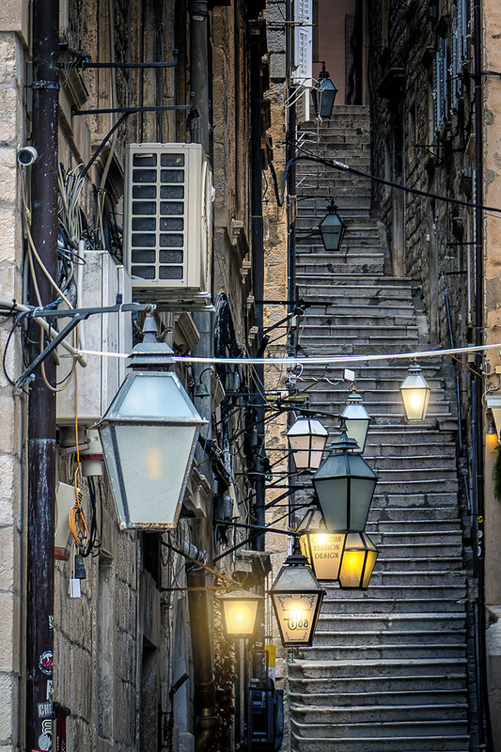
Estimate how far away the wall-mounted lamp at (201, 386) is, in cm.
1800.0
